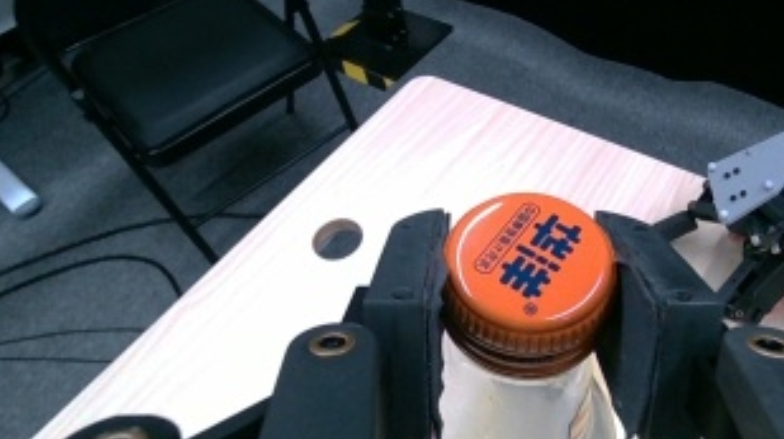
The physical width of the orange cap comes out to 0.026 m.
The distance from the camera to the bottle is 0.103 m.
